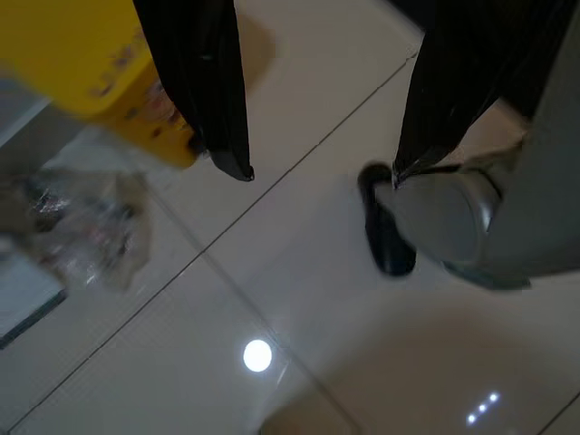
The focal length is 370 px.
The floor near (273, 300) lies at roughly 63.9 centimetres from the camera.
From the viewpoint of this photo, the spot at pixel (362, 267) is 64.0 centimetres away.
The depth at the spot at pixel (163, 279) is 63.4 centimetres.
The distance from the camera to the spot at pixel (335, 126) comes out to 64.7 centimetres.
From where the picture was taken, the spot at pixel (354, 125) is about 64.6 centimetres away.
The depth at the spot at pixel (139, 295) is 62.8 centimetres.
